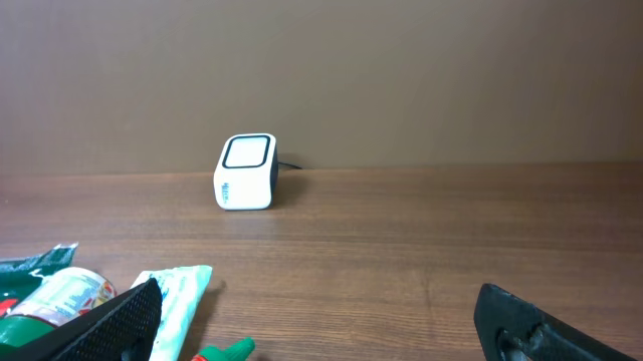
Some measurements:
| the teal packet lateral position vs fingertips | Left 13.5 inches |
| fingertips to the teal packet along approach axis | 8.7 inches |
